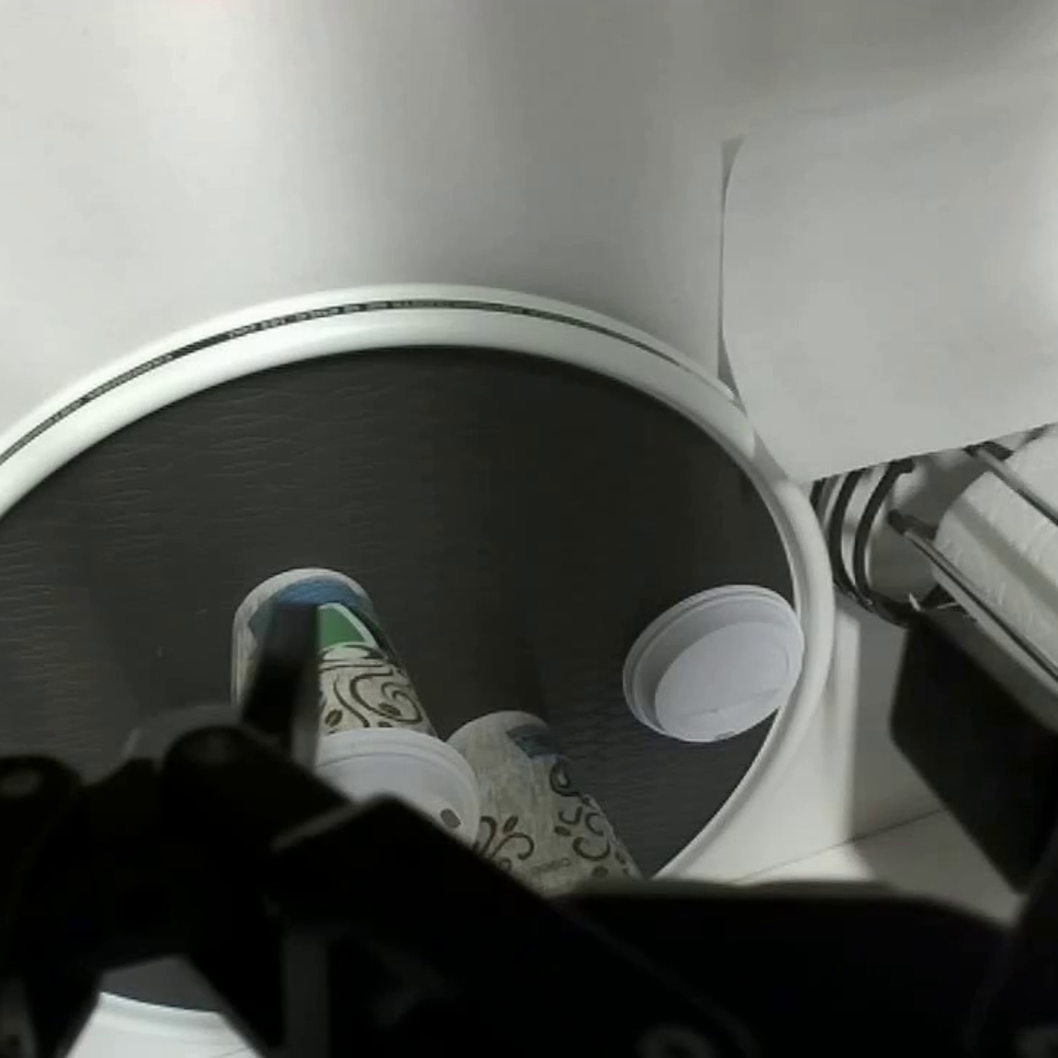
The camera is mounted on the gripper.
[request] Is the white lid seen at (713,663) closer to the image's right edge than to its left edge?
[reply] yes
[request] In a mirror-image copy of this picture, where would the paper towel roll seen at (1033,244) be relative to the white lid: right or left?
[reply] left
[request] Measuring x from the photo's centre, increasing to the right, is the paper towel roll's horizontal error positive or negative?
[reply] positive
